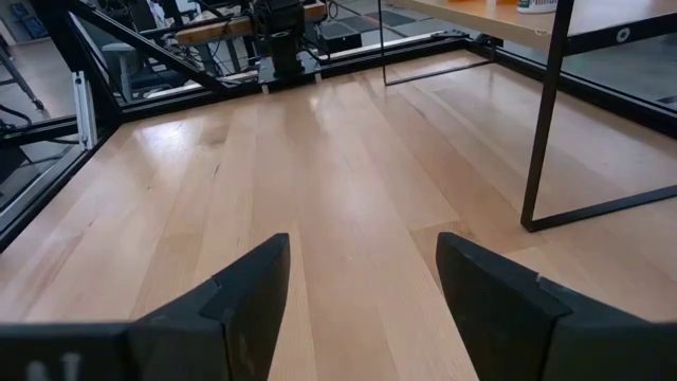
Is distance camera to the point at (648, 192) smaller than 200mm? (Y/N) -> N
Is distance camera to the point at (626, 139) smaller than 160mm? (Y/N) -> N
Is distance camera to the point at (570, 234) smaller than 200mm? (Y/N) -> N
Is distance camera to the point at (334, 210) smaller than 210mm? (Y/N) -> N
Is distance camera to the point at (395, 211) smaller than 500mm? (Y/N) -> Y
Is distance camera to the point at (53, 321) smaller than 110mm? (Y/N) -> N
